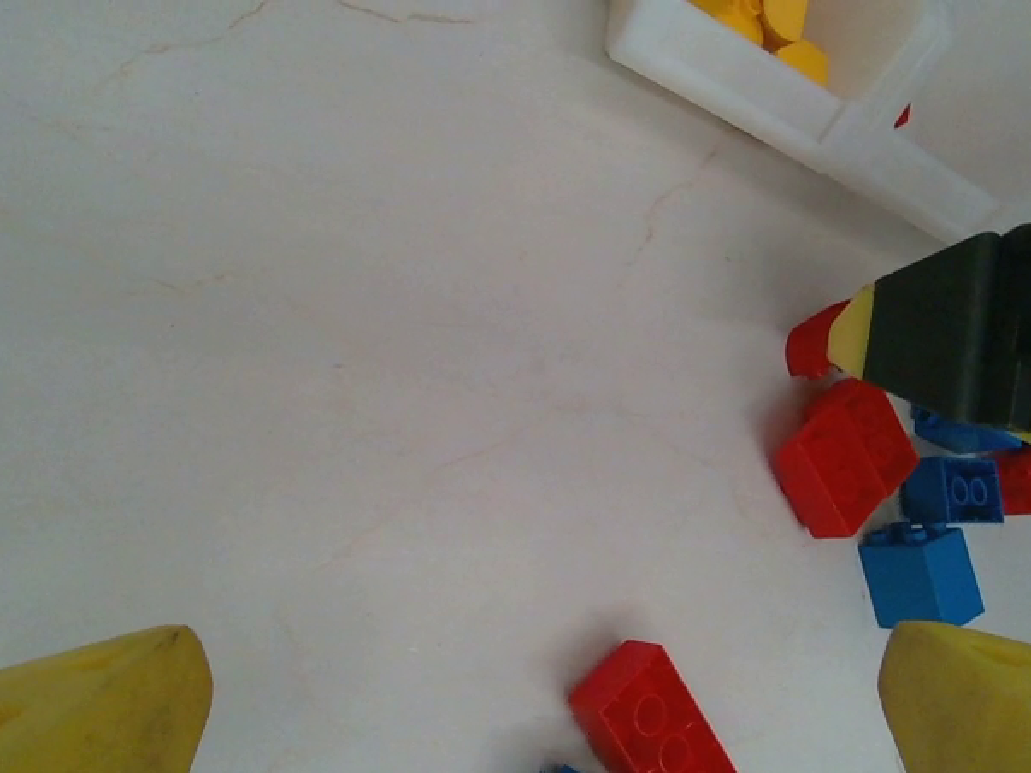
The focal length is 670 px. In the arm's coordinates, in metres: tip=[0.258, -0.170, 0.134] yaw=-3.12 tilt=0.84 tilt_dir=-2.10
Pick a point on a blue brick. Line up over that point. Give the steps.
Blue brick: pixel (958, 436)
Where the gripper would land: (333, 617)
Gap right in the picture ≈ 0.301 m
Gap up in the picture ≈ 0.077 m
Picture right, in the arm's axes = (cos(yaw), sin(yaw)) = (cos(-3.12), sin(-3.12)) = (-1.000, -0.022)
Picture up, in the arm's axes = (-sin(yaw), cos(yaw)) = (0.022, -1.000)
Move = gap right · picture right + gap up · picture up = 0.301 · (-1.000, -0.022) + 0.077 · (0.022, -1.000) = (-0.299, -0.084) m
New position = tip + move = (0.258, -0.170) + (-0.299, -0.084) = (-0.041, -0.254) m
Distance to move = √((-0.299)² + (-0.084)²) = 0.311 m
Lined up already (within 0.02 m)? 0.311 ≥ 0.02, so no
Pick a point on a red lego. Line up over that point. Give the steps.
Red lego: pixel (635, 708)
Where the gripper would land: (333, 617)
Gap right in the picture ≈ 0.090 m
Gap up in the picture ≈ -0.030 m
Picture right, in the arm's axes = (cos(yaw), sin(yaw)) = (cos(-3.12), sin(-3.12)) = (-1.000, -0.022)
Picture up, in the arm's axes = (-sin(yaw), cos(yaw)) = (0.022, -1.000)
Move = gap right · picture right + gap up · picture up = 0.090 · (-1.000, -0.022) + (-0.030) · (0.022, -1.000) = (-0.091, 0.028) m
New position = tip + move = (0.258, -0.170) + (-0.091, 0.028) = (0.167, -0.142) m
Distance to move = √((-0.091)² + 0.028²) = 0.095 m
Lined up already (within 0.02 m)? 0.095 ≥ 0.02, so no
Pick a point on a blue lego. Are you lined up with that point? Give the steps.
Blue lego: pixel (919, 573)
Where the gripper would land: (333, 617)
Gap right in the picture ≈ 0.237 m
Gap up in the picture ≈ 0.010 m
Picture right, in the arm's axes = (cos(yaw), sin(yaw)) = (cos(-3.12), sin(-3.12)) = (-1.000, -0.022)
Picture up, in the arm's axes = (-sin(yaw), cos(yaw)) = (0.022, -1.000)
Move = gap right · picture right + gap up · picture up = 0.237 · (-1.000, -0.022) + 0.010 · (0.022, -1.000) = (-0.237, -0.015) m
New position = tip + move = (0.258, -0.170) + (-0.237, -0.015) = (0.021, -0.185) m
Distance to move = √((-0.237)² + (-0.015)²) = 0.237 m
Lined up (within 0.02 m)? 0.237 ≥ 0.02, so no
